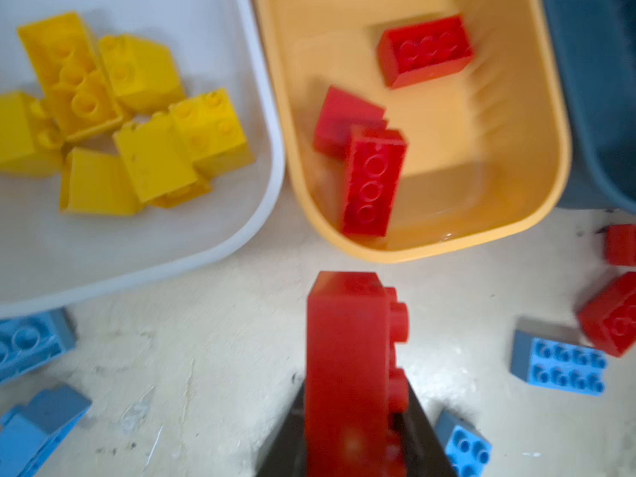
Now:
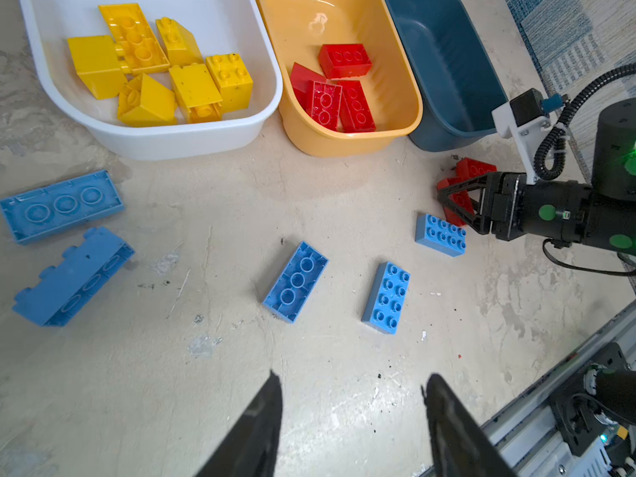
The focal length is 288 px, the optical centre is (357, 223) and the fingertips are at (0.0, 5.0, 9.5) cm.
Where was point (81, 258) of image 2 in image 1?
out of view
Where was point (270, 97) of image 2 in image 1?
[265, 184]
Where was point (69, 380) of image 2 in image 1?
out of view
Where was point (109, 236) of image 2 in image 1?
[29, 425]
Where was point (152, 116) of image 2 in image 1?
[99, 213]
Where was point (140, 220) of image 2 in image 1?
[99, 356]
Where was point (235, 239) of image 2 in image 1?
[226, 378]
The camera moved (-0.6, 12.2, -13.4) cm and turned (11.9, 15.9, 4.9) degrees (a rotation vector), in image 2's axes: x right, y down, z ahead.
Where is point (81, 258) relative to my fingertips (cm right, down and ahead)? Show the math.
In image 1: out of view, so can't triangulate
Estimated depth ≈ 19.2 cm
Right of the camera = (x − centre x) × depth / focal length = (81 − 357) × 19.2 / 288 = -18.4 cm
Down from the camera = (y − centre y) × depth / focal length = (258 − 223) × 19.2 / 288 = 2.3 cm
From the fingertips = (right, down, depth) − fingertips = (-18.4, 2.3, 19.2) − (0.0, 5.0, 9.5) = (-18.4, -2.7, 9.7) cm
Between the fingers? no
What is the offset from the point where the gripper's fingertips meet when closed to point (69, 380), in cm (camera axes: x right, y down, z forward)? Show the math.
In image 1: out of view, so can't triangulate
Estimated depth ≈ 19.7 cm
Right of the camera ≈ -19.8 cm
Down from the camera ≈ 10.1 cm
From the fingertips = (right, down, depth) − fingertips = (-19.8, 10.1, 19.7) − (0.0, 5.0, 9.5) = (-19.8, 5.1, 10.2) cm
Between the fingers? no
